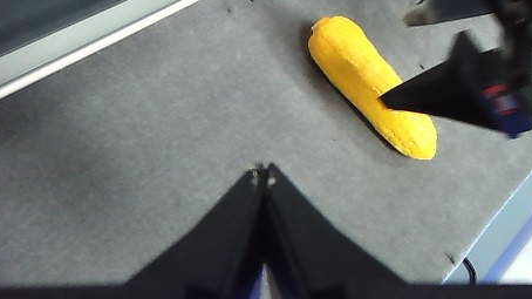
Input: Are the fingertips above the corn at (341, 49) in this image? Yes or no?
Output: no
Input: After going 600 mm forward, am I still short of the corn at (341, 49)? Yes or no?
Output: no
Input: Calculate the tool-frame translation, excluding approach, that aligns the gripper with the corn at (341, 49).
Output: right 58 mm, then down 52 mm
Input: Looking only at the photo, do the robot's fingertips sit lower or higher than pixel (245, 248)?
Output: higher
